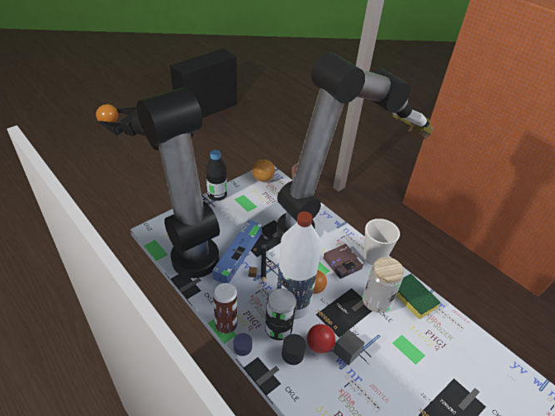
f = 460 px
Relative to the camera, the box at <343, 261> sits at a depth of 1.24 meters.
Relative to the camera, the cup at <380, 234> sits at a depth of 1.27 meters.
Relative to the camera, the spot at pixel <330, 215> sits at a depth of 1.39 meters.
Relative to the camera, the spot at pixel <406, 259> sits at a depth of 2.54 meters.
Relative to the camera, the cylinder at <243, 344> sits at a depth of 1.04 meters.
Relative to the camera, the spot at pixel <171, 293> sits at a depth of 2.29 meters.
